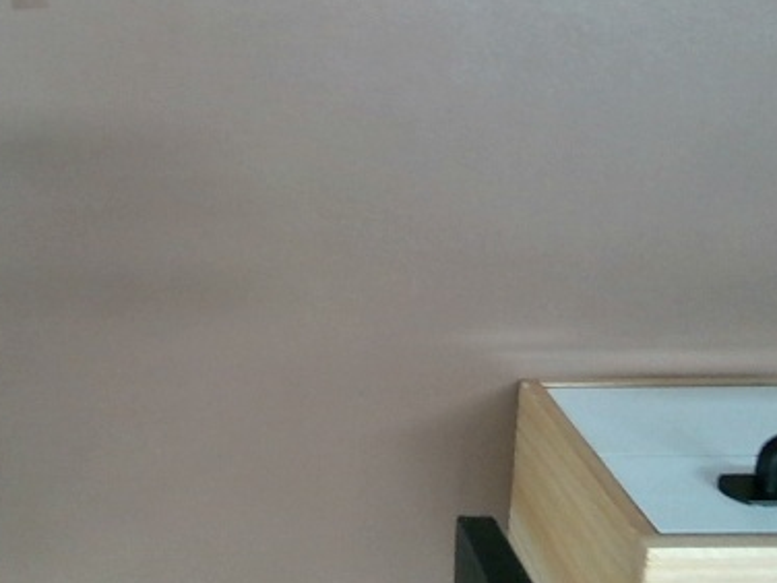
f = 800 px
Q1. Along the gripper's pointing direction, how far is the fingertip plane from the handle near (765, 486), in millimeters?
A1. about 254 millimeters

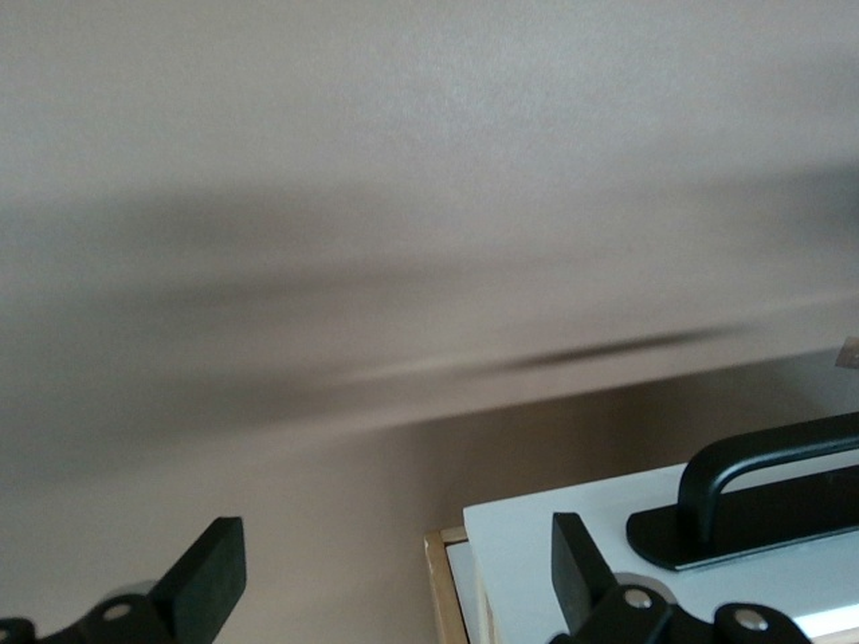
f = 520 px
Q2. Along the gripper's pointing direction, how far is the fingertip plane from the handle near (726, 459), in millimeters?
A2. about 25 millimeters

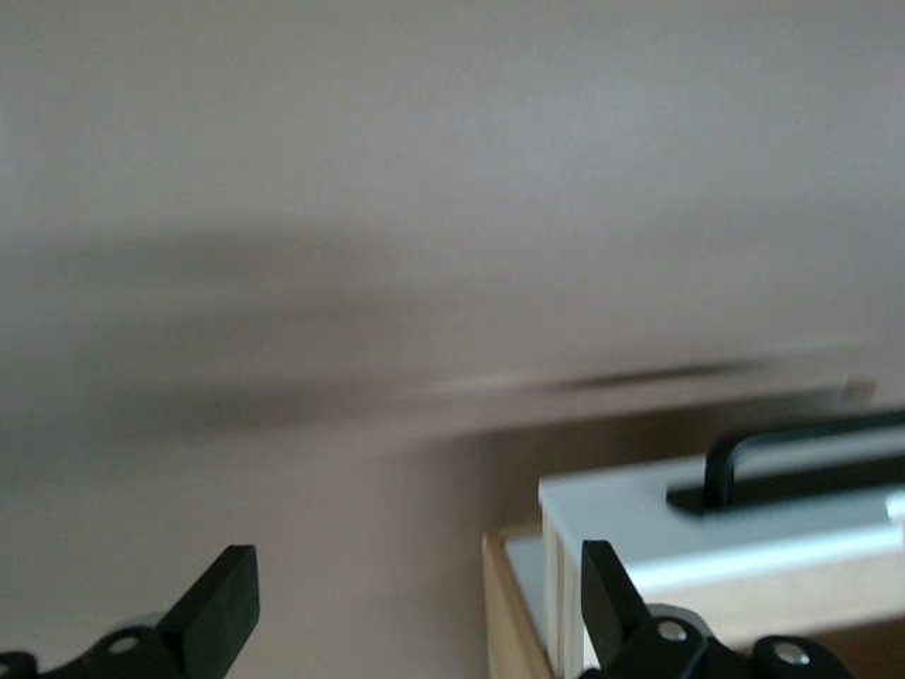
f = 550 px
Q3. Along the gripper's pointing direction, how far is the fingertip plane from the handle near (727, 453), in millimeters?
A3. about 107 millimeters

